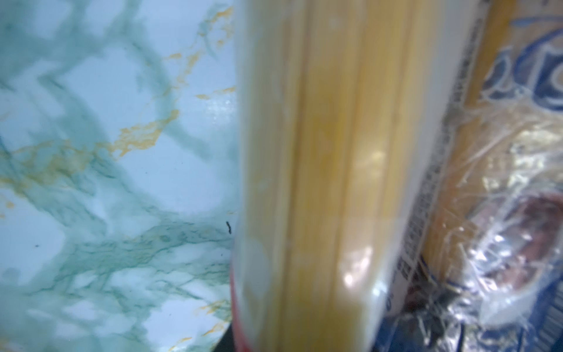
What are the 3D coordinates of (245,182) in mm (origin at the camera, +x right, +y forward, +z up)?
(-24, 96, -9)

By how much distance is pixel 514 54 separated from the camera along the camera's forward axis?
0.202ft

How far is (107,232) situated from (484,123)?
6.85 inches

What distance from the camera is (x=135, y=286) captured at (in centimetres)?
11.3

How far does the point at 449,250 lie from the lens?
7.8 centimetres

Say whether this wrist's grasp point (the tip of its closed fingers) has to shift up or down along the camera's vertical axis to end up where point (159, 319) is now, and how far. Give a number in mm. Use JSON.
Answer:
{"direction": "down", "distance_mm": 38}

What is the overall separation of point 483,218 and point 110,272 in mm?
179

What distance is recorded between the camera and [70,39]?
0.080 m

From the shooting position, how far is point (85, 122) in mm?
88

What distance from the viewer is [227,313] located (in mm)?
119

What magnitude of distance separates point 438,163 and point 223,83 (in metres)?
0.095

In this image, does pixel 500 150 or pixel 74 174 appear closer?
pixel 500 150

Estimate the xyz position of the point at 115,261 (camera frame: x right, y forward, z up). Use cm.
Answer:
(-9.8, 10.8, -5.1)

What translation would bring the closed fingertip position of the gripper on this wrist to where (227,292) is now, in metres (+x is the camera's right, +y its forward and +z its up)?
(-0.038, 0.021, -0.020)

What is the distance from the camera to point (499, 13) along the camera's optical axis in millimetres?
63

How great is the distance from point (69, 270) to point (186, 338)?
0.248 feet

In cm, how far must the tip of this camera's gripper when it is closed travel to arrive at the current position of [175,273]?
6.9

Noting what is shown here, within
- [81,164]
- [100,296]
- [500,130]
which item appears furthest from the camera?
[100,296]

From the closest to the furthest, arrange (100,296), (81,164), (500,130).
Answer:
(500,130) → (81,164) → (100,296)

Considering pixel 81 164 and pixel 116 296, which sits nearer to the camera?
pixel 81 164

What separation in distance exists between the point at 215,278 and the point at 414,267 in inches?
4.08

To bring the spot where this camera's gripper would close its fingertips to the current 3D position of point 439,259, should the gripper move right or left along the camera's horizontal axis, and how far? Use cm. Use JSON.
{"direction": "right", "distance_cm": 6.0}

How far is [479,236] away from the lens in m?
0.072

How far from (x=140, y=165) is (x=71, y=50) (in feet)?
0.163

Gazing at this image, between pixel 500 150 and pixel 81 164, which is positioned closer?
pixel 500 150

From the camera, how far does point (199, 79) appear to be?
8.5 cm

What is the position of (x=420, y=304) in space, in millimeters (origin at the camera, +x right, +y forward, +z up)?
(55, 86, -58)
